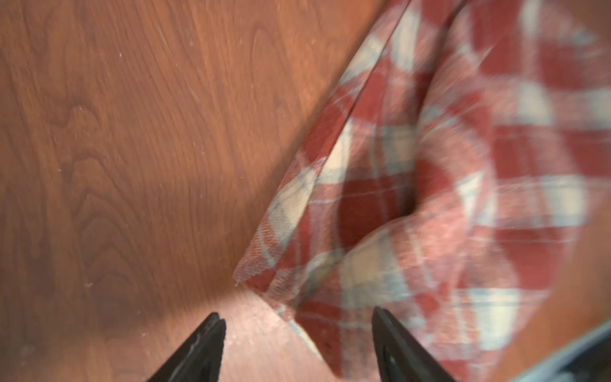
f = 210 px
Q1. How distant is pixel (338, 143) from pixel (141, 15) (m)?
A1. Roughly 0.167m.

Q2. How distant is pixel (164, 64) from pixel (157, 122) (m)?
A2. Roughly 0.041m.

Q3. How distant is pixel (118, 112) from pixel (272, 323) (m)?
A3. Roughly 0.179m.

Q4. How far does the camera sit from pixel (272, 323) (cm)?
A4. Pixel (272, 323) sits about 16.1cm away.

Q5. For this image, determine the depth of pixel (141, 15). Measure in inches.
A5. 6.1in.

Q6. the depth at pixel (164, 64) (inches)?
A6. Roughly 6.2in from the viewpoint.

